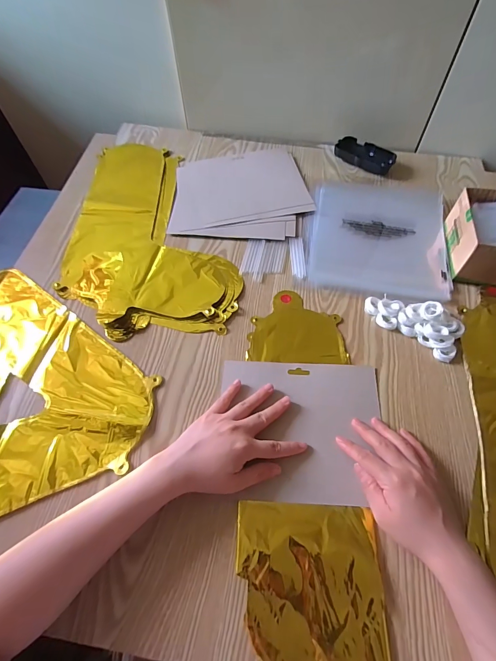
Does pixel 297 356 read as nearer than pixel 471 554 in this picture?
No

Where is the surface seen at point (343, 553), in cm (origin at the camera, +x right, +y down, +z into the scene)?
(9.5, 22.0, 32.4)

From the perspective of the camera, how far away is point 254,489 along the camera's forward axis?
0.357m

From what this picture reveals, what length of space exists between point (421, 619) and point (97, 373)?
433 mm

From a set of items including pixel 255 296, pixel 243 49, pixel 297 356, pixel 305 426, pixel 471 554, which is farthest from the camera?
pixel 243 49

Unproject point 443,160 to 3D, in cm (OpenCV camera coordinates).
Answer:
(38.1, -32.9, 66.9)

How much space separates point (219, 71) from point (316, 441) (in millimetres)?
661

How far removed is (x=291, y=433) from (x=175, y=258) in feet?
1.057

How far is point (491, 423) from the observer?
1.280ft

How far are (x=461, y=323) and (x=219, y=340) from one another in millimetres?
326

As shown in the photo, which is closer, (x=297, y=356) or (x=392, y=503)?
(x=392, y=503)

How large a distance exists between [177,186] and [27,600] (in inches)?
23.75

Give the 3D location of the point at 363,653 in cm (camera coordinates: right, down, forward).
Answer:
(10.1, 28.2, 28.2)

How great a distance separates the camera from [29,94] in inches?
33.04

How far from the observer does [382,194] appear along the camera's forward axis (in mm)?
607

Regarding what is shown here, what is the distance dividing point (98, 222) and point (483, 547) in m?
0.687

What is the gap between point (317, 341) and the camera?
452mm

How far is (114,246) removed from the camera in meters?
0.551

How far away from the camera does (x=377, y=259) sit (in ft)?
1.766

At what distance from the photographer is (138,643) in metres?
0.292

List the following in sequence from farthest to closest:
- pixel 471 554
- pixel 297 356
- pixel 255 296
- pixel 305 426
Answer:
1. pixel 255 296
2. pixel 297 356
3. pixel 305 426
4. pixel 471 554

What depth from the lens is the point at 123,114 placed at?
86.4cm

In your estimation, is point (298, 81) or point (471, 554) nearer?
point (471, 554)
